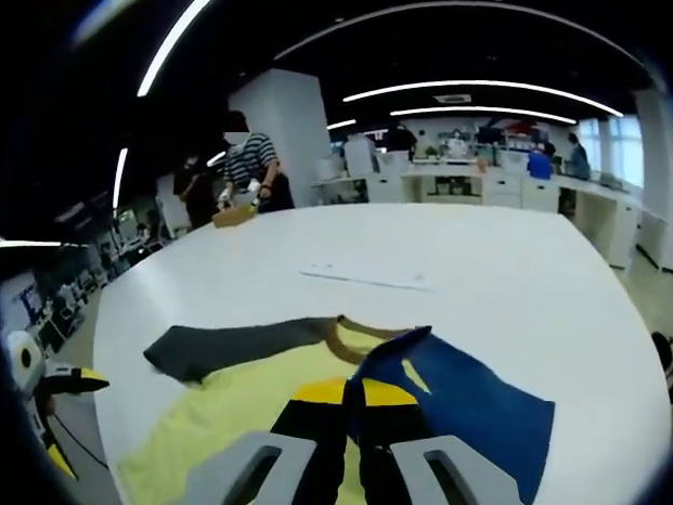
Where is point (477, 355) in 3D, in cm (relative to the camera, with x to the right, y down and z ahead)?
(16.7, 12.1, 21.6)

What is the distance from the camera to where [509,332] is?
229mm

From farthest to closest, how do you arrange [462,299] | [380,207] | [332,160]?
[332,160] > [380,207] > [462,299]

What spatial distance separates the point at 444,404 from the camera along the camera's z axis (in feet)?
0.530

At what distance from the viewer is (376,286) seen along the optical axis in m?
0.405

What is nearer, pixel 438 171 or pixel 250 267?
pixel 250 267

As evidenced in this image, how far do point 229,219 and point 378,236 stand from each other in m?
1.017

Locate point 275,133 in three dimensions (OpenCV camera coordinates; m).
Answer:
(-0.804, -1.564, 2.662)

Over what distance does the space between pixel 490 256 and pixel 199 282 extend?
2.491ft

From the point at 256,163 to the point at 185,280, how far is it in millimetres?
1202

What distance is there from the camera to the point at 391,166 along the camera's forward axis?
7.239 feet

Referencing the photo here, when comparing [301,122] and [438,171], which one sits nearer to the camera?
[438,171]

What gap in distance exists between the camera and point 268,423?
0.176 metres

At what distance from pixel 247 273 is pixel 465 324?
1.688 ft

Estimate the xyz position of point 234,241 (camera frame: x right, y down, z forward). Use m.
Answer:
(-0.440, -0.055, 0.927)

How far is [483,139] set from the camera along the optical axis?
3.746 m

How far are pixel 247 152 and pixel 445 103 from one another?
4.751 metres

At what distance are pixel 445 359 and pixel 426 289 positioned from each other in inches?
6.27

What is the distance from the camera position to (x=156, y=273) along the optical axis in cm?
81.8

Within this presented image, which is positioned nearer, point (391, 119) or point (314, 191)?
point (314, 191)

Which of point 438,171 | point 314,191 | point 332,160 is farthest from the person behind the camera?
point 314,191

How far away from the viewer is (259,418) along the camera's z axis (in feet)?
0.596

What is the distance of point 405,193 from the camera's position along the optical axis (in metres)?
2.269
